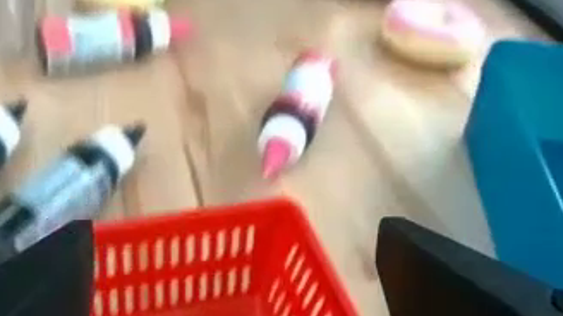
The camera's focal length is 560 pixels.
[request] Pixel 431,109 is further than the basket near 203,313 by how much?
a) 94 millimetres b) 164 millimetres
[reply] b
[request] Find the depth of pixel 419,134.
a) 404 millimetres b) 217 millimetres c) 754 millimetres d) 116 millimetres
[reply] a
[request] If I drew a straight line from pixel 131,148 to the basket near 203,313, how long would it be?
a) 62 millimetres b) 106 millimetres
[reply] b
